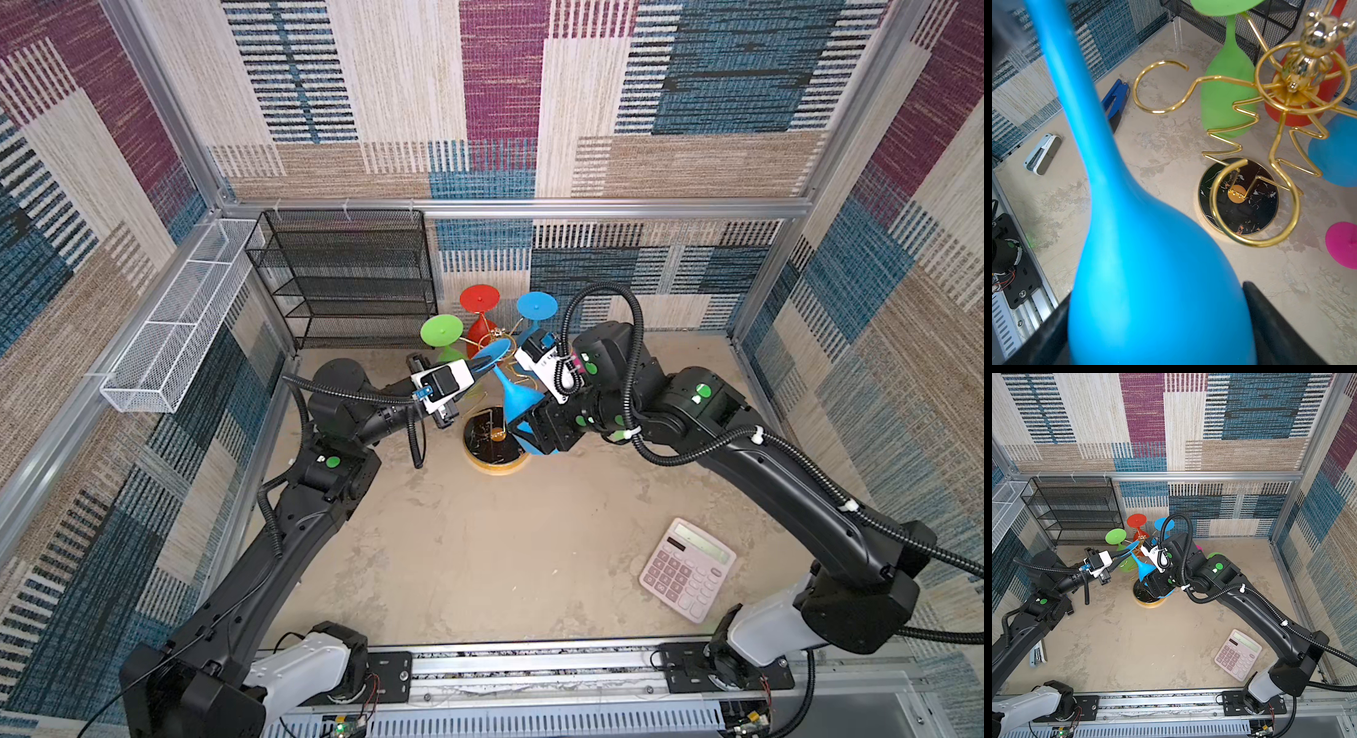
Q: Based on the wrist camera image, which vertical direction must the end effector shift to point directly at the stem at column 1071, row 94?
Answer:
Up
By how much, and which way, is the stem at column 1071, row 94 off to the side of the gripper?
Answer:
0.9 inches to the left
